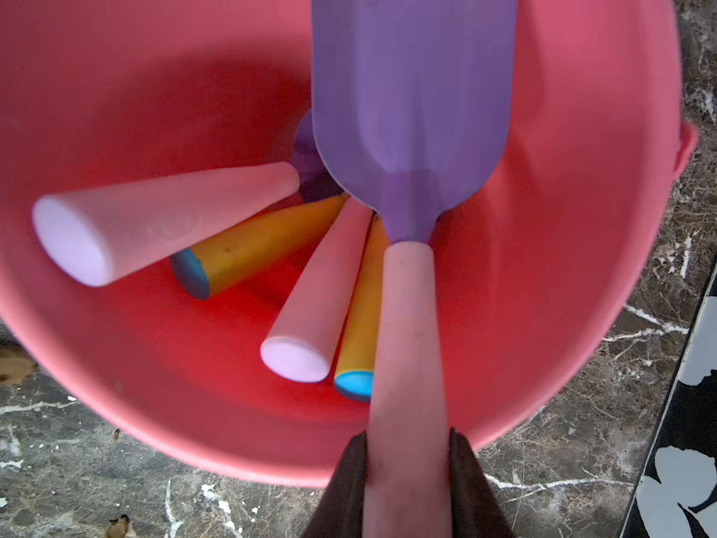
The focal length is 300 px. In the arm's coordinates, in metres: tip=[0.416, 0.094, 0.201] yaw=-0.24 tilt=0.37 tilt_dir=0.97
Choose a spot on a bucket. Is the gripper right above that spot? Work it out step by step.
Bucket: pixel (115, 69)
Where the gripper would land: (404, 449)
Error right in the image ≈ -0.098 m
Error up in the image ≈ 0.115 m
Image right, in the arm's axes = (cos(yaw), sin(yaw)) = (cos(-0.24), sin(-0.24)) = (0.971, -0.238)
Image up, in the arm's axes = (-sin(yaw), cos(yaw)) = (0.238, 0.971)
Move = error right × image right + error up × image up = -0.098 × (0.971, -0.238) + 0.115 × (0.238, 0.971) = (-0.068, 0.135) m
Target = tip + move = (0.416, 0.094) + (-0.068, 0.135) = (0.348, 0.229) m
Length of the move = √((-0.068)² + 0.135²) = 0.151 m
Lined up (within 0.02 m)? 0.151 ≥ 0.02, so no
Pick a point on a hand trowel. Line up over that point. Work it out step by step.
Hand trowel: pixel (408, 116)
Where the gripper would land: (404, 449)
Error right in the image ≈ 0.005 m
Error up in the image ≈ 0.103 m
Image right, in the arm's axes = (cos(yaw), sin(yaw)) = (cos(-0.24), sin(-0.24)) = (0.971, -0.238)
Image up, in the arm's axes = (-sin(yaw), cos(yaw)) = (0.238, 0.971)
Move = error right × image right + error up × image up = 0.005 × (0.971, -0.238) + 0.103 × (0.238, 0.971) = (0.029, 0.099) m
Target = tip + move = (0.416, 0.094) + (0.029, 0.099) = (0.445, 0.193) m
Length of the move = √(0.029² + 0.099²) = 0.103 m
Lined up to begin with (within 0.02 m)? 0.103 ≥ 0.02, so no
